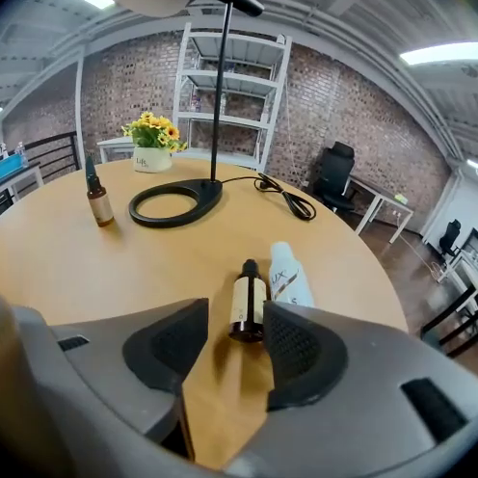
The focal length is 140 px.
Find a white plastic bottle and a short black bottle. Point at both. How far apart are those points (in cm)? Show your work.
White plastic bottle: pixel (289, 285), depth ≈ 12.0 cm
Short black bottle: pixel (251, 288), depth ≈ 13.2 cm
Gap in the image plane ≈ 3.4 cm
Depth gap = 13.2 − 12.0 = 1.2 cm
Total distance = √(gap in the image plane² + depth gap²) = √(3.4² + 1.2²) = 3.6 cm
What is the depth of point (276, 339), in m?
0.08
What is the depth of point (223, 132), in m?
1.84
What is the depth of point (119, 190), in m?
0.29
